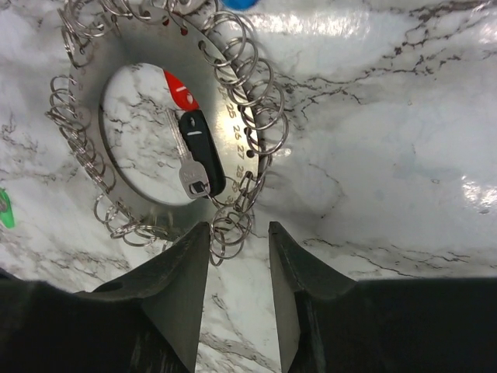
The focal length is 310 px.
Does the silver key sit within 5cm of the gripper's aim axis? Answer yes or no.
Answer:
yes
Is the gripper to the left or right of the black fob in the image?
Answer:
right
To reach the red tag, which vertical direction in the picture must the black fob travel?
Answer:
up
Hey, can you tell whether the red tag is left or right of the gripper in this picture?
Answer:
left
